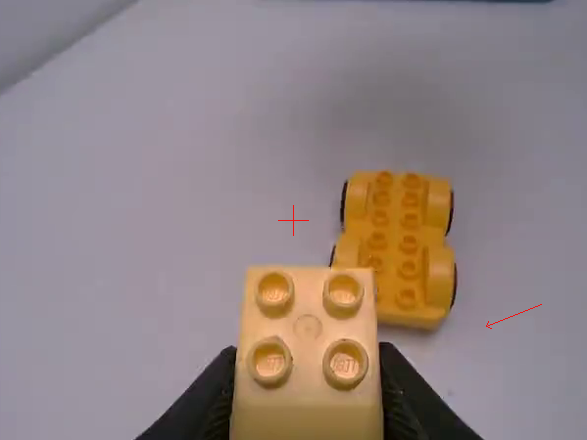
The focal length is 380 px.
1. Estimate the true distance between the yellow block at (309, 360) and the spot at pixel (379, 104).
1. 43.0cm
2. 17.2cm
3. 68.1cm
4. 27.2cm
4
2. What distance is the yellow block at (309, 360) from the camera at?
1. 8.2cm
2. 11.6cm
1
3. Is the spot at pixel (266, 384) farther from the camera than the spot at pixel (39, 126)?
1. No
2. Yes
1
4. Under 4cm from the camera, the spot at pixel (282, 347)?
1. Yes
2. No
2
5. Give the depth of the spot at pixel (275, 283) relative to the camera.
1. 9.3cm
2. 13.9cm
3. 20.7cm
1
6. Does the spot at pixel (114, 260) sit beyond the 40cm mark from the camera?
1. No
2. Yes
1
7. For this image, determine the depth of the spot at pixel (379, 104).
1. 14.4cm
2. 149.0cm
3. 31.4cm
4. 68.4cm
3
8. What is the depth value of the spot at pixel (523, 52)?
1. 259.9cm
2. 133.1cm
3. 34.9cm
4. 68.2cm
3
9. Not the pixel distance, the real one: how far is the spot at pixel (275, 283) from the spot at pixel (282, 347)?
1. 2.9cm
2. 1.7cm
2
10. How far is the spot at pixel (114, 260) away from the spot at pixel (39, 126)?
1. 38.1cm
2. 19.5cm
2
